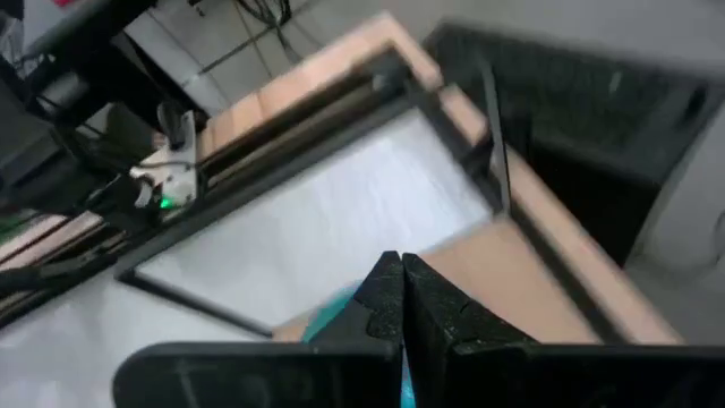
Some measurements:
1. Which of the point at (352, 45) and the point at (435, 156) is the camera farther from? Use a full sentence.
From the camera's viewpoint, the farther of the point at (352, 45) and the point at (435, 156) is the point at (352, 45).
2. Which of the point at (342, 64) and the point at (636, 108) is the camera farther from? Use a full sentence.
From the camera's viewpoint, the farther of the point at (342, 64) and the point at (636, 108) is the point at (636, 108).
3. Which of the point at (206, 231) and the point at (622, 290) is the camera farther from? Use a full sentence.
From the camera's viewpoint, the farther of the point at (206, 231) and the point at (622, 290) is the point at (206, 231).
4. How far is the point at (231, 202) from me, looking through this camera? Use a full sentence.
The point at (231, 202) appears at a camera distance of 45.6 centimeters.
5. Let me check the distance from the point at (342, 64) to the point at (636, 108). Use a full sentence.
Between the point at (342, 64) and the point at (636, 108), the distance is 49.2 centimeters.
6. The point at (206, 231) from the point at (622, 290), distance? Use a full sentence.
Taking depth into account, the point at (206, 231) and the point at (622, 290) are 42.6 centimeters apart.
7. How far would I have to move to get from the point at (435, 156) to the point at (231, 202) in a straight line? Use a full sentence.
From the point at (435, 156) to the point at (231, 202) it is 25.4 centimeters.
